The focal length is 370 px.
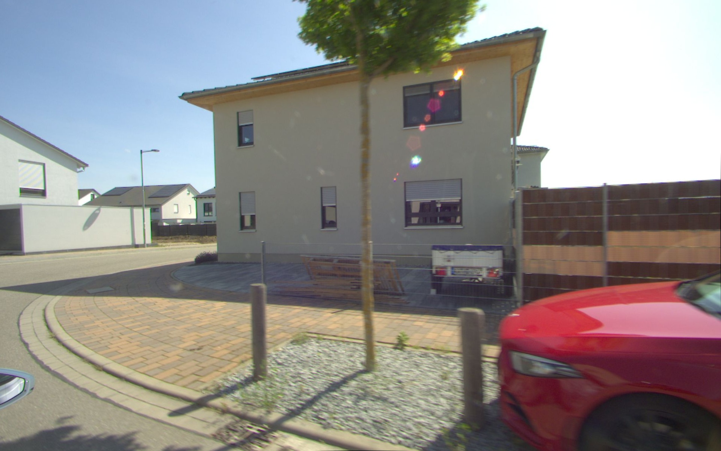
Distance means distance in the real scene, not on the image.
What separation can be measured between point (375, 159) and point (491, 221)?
382 centimetres

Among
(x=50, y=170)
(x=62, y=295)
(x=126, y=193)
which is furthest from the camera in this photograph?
(x=126, y=193)

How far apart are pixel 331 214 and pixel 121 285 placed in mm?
7501

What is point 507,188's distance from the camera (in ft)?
32.8

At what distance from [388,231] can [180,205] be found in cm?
6163

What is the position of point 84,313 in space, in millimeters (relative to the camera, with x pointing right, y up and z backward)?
(-4942, -1387, -6591)

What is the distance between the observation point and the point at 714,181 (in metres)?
4.51

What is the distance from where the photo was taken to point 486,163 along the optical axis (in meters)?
10.2

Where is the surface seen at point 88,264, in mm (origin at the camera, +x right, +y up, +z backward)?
(-11236, -1251, -15197)

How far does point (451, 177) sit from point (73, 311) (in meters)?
9.15

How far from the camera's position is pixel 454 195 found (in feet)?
34.6

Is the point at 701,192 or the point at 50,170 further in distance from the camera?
the point at 50,170

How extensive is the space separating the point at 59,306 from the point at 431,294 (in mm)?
7208

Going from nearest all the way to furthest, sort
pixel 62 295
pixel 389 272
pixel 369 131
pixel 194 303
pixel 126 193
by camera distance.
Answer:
pixel 369 131 < pixel 389 272 < pixel 194 303 < pixel 62 295 < pixel 126 193

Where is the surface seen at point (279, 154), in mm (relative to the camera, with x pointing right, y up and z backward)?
(-2761, 2543, -12484)

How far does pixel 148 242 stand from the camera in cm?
2612

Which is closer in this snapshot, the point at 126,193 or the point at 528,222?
the point at 528,222

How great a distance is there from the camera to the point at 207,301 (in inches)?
281

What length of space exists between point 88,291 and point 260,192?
567cm

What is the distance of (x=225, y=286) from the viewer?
28.8 feet

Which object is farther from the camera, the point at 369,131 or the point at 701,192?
the point at 701,192

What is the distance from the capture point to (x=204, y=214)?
193 feet

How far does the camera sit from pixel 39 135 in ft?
80.4
